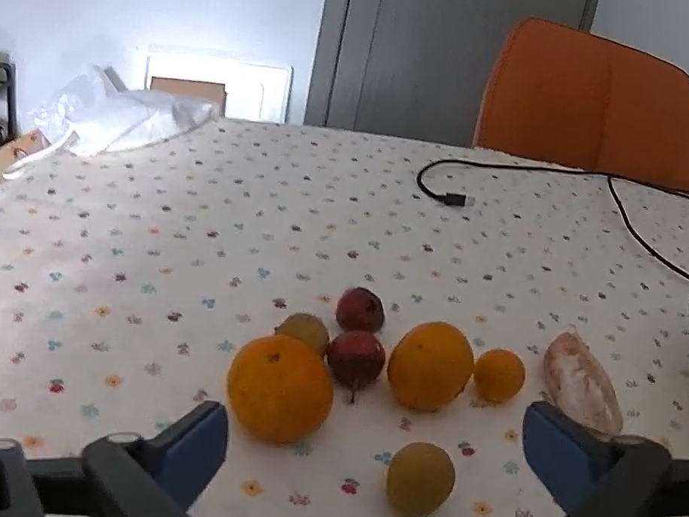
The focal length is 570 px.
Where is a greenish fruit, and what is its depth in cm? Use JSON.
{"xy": [420, 481], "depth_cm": 19.3}
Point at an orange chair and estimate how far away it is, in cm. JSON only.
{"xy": [598, 104], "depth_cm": 82.4}
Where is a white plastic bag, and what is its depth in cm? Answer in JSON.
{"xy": [121, 116], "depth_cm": 40.9}
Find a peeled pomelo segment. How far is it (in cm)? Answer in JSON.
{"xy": [583, 382], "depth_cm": 25.7}
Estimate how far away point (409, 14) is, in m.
1.61
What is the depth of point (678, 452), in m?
0.25
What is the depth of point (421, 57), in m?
1.69
